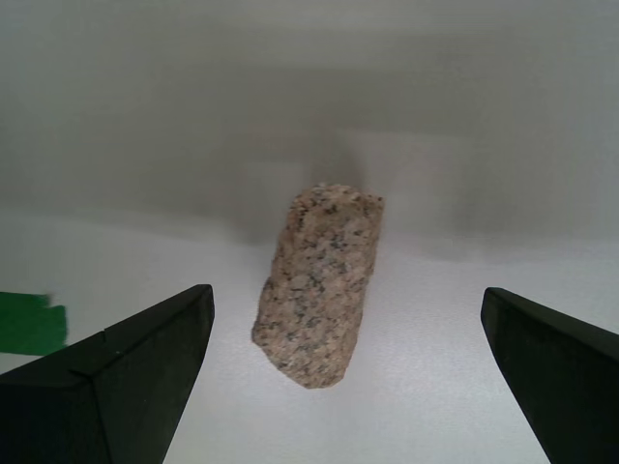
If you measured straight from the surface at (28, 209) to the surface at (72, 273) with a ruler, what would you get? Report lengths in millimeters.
27 millimeters
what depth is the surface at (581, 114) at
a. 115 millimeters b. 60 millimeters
a. 115 millimeters
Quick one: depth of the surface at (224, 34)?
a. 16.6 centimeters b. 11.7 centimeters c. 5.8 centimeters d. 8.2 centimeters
b. 11.7 centimeters
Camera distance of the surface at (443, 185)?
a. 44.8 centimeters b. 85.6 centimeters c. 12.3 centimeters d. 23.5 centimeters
c. 12.3 centimeters
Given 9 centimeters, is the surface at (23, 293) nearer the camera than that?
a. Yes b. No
b. No
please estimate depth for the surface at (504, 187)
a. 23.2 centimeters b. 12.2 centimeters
b. 12.2 centimeters
